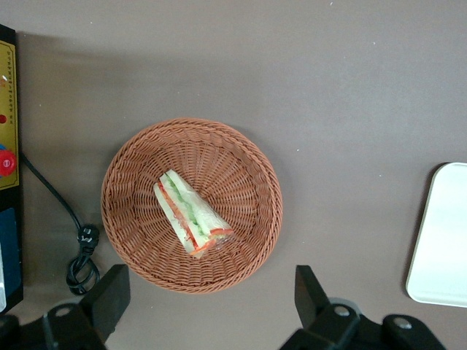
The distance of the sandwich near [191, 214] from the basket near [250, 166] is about 125 millimeters.
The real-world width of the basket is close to 289 millimeters.
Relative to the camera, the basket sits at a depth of 463 millimeters.
